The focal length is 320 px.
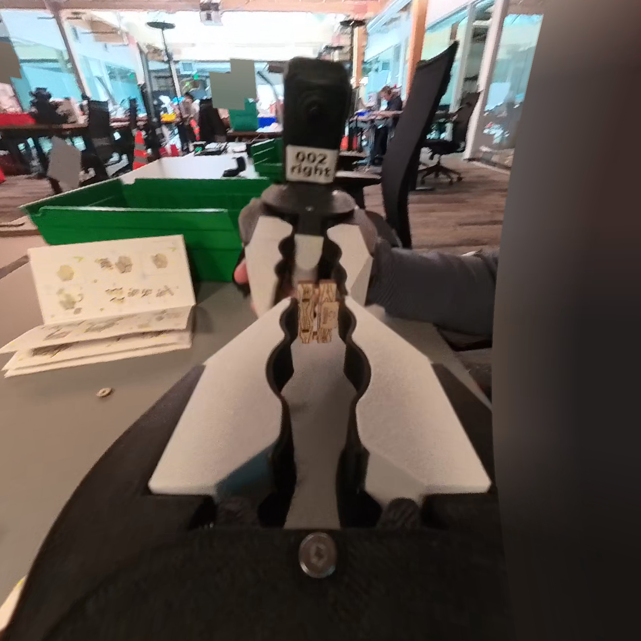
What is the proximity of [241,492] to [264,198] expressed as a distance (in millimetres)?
223

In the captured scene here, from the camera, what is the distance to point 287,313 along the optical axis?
123 mm

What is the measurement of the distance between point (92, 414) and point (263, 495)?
10.32 inches

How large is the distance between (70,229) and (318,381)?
1.313ft

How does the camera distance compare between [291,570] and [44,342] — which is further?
[44,342]

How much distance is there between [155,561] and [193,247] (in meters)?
0.434

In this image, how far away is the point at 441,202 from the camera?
371.8cm

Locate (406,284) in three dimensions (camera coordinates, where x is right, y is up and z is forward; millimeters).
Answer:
(95, 39, 358)

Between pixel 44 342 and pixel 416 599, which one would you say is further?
pixel 44 342

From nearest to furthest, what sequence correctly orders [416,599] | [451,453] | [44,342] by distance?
[416,599]
[451,453]
[44,342]

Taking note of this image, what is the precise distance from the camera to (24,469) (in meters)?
0.221

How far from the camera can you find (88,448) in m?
0.235

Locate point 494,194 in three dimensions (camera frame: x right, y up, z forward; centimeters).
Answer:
(213.4, 153.0, 401.3)

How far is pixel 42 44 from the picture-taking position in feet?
17.070

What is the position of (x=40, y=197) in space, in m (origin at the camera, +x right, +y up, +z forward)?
(-3.417, 1.498, 4.059)

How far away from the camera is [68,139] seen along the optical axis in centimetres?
385.2

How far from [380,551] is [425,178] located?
5.362 m

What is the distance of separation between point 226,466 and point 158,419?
0.023 m

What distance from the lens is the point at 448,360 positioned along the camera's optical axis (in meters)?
0.310

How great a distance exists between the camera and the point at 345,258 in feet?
0.676

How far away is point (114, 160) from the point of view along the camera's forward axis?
459.3cm

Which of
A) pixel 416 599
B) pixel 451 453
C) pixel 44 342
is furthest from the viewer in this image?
pixel 44 342

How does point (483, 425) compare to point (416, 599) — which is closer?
point (416, 599)
